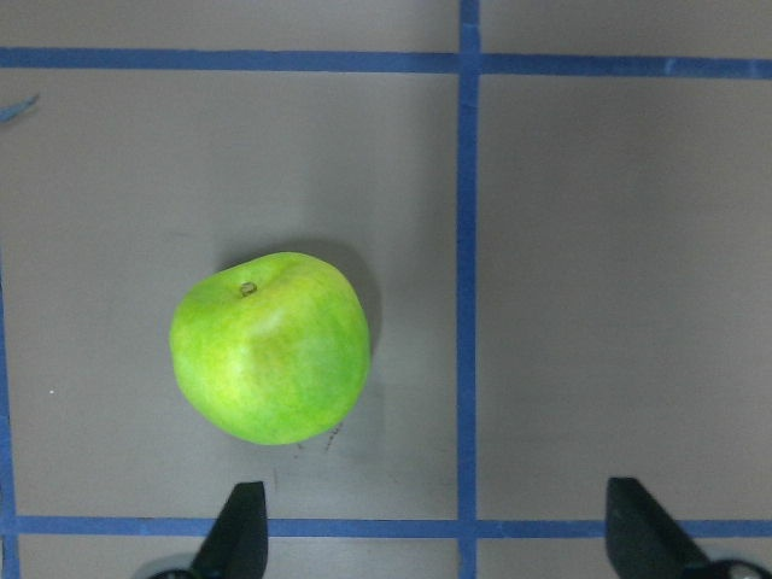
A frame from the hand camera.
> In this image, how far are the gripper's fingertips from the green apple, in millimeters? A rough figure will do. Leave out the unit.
92
